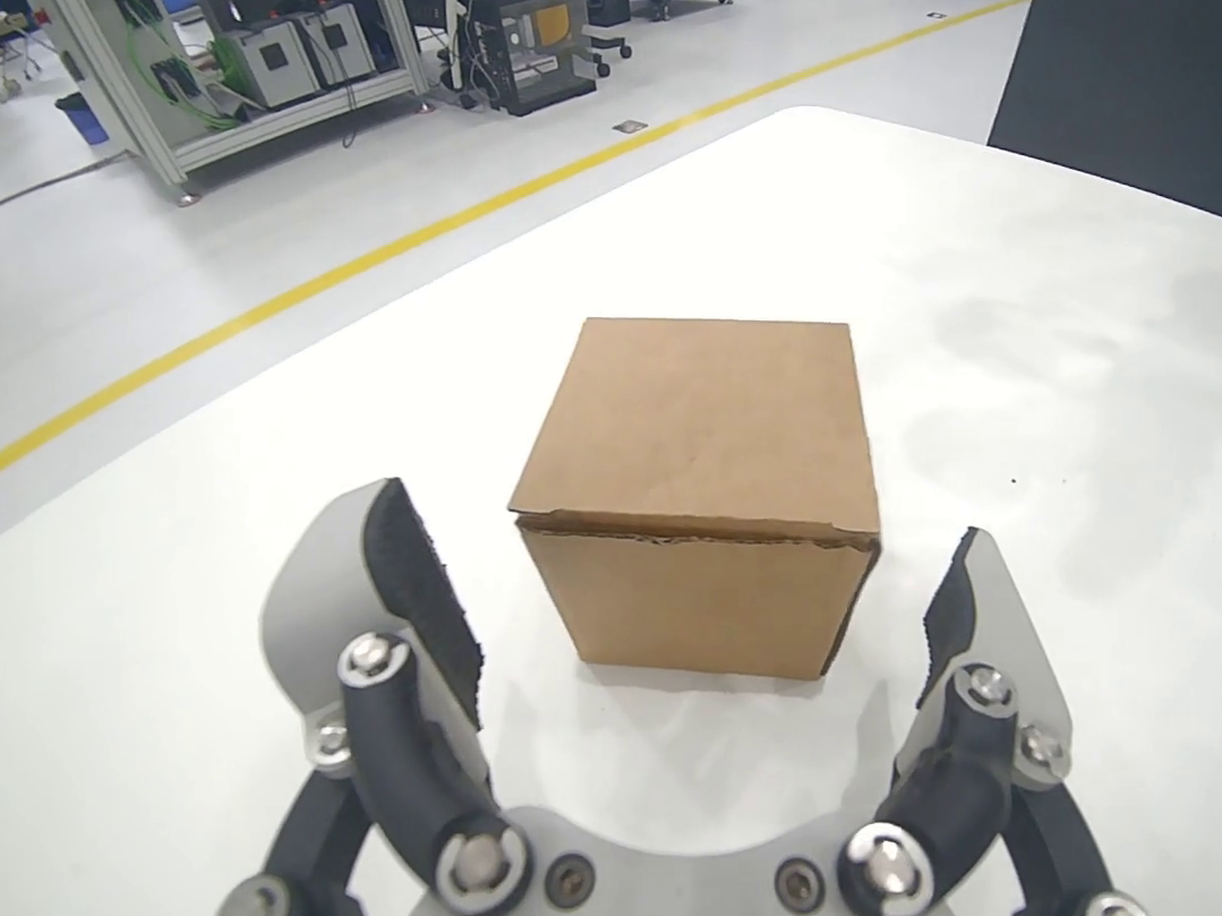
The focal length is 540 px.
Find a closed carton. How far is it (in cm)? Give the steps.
Pixel: (702, 502)
Endpoints: (513, 493), (878, 504)
Apparent span = √((878 - 513)² + (504 - 493)²) = 365 px
Real span ≈ 8.3 cm
Depth = focal length · real span / apparent span = 540 · 8.3 / 365 = 12.3 cm
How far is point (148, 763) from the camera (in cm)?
17.4
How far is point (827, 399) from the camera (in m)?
0.141
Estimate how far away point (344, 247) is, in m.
1.703
